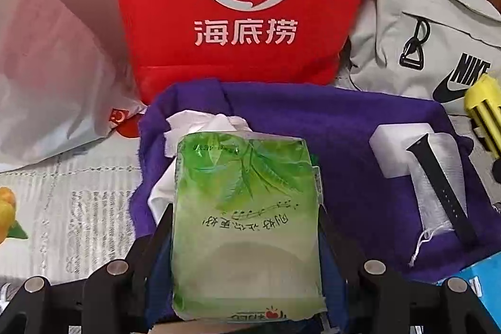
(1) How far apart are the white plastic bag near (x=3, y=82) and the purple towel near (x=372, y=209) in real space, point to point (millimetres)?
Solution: 322 millimetres.
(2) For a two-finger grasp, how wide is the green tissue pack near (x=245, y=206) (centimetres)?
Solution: 5.2 centimetres.
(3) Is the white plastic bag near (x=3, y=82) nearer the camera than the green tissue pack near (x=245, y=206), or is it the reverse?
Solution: The green tissue pack.
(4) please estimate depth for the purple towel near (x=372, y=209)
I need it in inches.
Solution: 9.9 inches.
